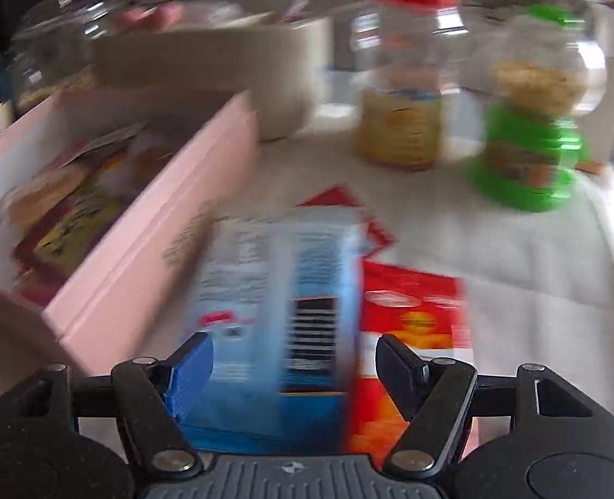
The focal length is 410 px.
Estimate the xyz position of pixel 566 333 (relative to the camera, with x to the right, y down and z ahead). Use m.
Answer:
(0.150, 0.049, 0.197)

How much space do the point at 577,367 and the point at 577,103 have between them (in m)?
0.186

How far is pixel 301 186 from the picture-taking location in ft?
0.984

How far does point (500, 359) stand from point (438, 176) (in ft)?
0.538

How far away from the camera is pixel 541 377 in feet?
0.259

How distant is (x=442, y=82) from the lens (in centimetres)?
28.4

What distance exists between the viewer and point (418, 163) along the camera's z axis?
1.038 ft

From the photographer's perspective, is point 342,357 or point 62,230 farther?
point 62,230

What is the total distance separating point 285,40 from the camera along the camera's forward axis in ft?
0.964

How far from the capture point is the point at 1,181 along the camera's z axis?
0.882 feet

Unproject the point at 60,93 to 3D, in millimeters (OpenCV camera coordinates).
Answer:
(-227, -145, 307)

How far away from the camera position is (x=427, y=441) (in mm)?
62

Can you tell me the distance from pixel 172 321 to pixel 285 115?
208 mm

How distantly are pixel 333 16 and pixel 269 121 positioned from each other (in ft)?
3.755

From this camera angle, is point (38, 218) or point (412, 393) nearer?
point (412, 393)

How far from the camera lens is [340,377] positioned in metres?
0.174

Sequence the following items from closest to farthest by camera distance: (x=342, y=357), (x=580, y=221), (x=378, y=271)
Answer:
(x=342, y=357)
(x=378, y=271)
(x=580, y=221)

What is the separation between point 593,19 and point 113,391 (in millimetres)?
1504

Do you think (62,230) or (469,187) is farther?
(469,187)

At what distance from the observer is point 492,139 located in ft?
0.933

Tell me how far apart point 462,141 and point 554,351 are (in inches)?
8.64

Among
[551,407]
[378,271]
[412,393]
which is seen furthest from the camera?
[378,271]

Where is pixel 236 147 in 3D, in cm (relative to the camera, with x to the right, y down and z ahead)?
(-4.9, -7.0, 27.3)
